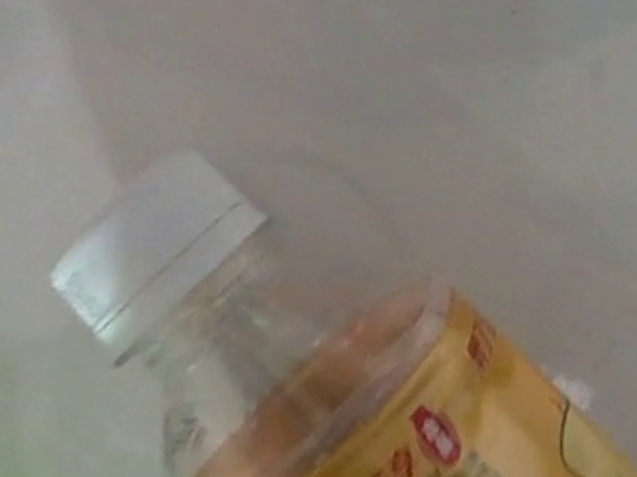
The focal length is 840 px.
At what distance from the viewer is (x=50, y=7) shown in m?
0.15

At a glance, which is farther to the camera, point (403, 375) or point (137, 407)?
point (137, 407)

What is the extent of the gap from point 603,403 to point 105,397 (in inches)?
3.66

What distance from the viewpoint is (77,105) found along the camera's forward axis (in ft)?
0.50

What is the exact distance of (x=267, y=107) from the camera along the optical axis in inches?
6.20

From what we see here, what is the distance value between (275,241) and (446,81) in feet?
0.14

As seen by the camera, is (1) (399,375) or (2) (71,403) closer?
(1) (399,375)

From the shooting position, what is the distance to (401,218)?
0.527ft

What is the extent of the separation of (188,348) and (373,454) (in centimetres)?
3.2

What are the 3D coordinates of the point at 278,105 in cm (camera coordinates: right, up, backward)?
(-0.8, 2.5, -15.8)

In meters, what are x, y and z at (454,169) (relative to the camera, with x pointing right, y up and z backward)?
(0.025, 0.013, -0.162)

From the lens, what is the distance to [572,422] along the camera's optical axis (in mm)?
114

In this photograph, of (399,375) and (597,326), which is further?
(597,326)

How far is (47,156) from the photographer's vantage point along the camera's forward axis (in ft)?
0.50

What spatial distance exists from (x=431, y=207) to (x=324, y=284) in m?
0.02

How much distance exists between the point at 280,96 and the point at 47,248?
52 mm

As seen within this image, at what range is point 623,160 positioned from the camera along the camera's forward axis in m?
0.17

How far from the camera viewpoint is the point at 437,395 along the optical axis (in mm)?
104

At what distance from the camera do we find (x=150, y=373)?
0.504 ft

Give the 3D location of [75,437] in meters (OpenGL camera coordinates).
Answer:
(-0.045, -0.037, -0.151)

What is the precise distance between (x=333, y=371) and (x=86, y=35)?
0.08 meters
